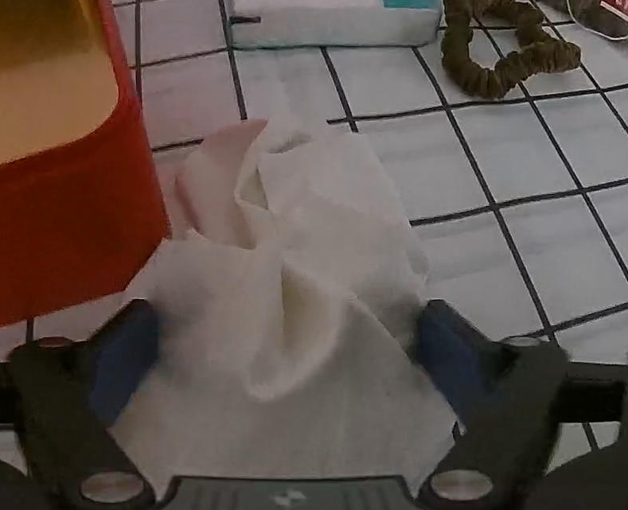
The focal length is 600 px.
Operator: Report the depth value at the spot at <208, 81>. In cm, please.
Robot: Around 22.0 cm.
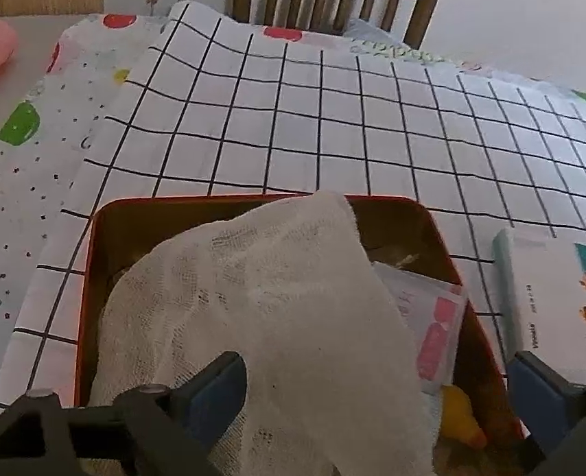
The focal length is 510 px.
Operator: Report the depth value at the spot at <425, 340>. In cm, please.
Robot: Around 22.3 cm.
